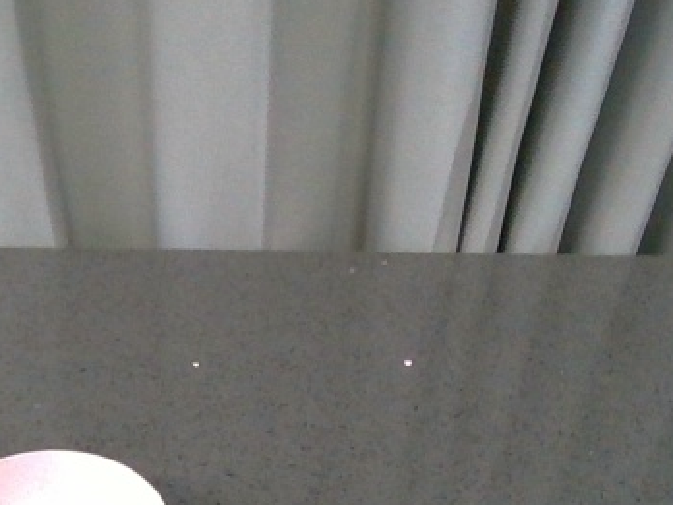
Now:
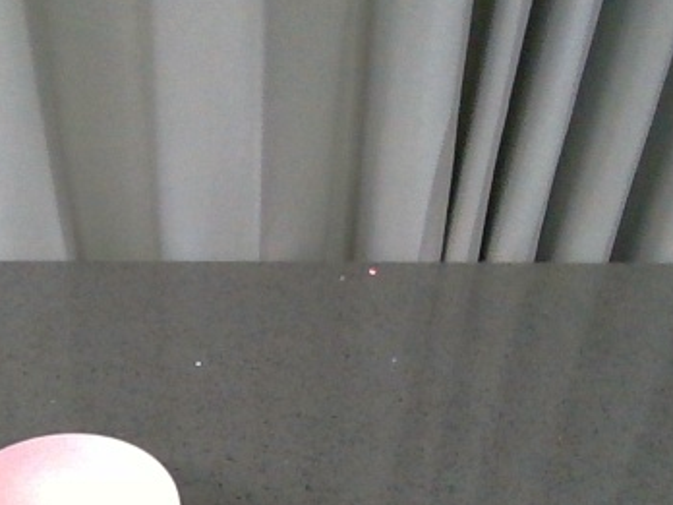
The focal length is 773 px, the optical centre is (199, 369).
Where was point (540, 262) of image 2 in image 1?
[564, 253]
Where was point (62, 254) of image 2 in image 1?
[52, 240]
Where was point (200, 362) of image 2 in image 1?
[198, 363]
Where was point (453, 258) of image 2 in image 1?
[470, 248]
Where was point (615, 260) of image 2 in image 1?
[645, 252]
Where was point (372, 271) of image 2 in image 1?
[383, 262]
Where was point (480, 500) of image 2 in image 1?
out of view
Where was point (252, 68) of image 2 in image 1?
[258, 41]
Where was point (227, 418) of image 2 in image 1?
[227, 427]
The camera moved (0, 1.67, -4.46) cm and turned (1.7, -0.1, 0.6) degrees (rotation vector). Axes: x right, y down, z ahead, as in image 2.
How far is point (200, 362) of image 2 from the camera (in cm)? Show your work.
Match in image 1: (198, 363)
Lens distortion: small
Without the rotation = (198, 363) rotated by (-1.7, 0.1, -0.6) degrees = (199, 386)
Parallax in y = 386 - 362 = 24 px
Pixels from centre = 386 - 369 = 17 px
Depth = (focal length · move down - pixels from centre · move ahead) / parallax = (773 · 1.67 - 17 · (-4.46)) / 24 = (1290.91 - (-75.82)) / 24 = 1366.73 / 24 = 56.9 cm
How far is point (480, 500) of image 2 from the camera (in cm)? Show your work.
Match in image 1: out of view, so can't triangulate
Depth ≈ 45.3 cm
